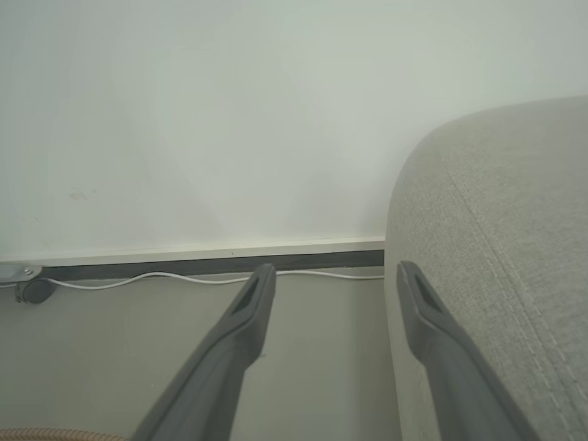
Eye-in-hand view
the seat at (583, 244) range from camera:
4.5 in.
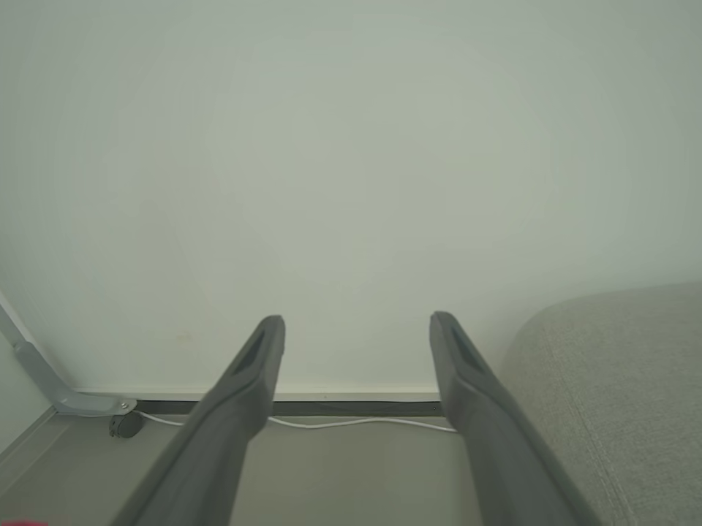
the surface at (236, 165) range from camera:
20.8 in.
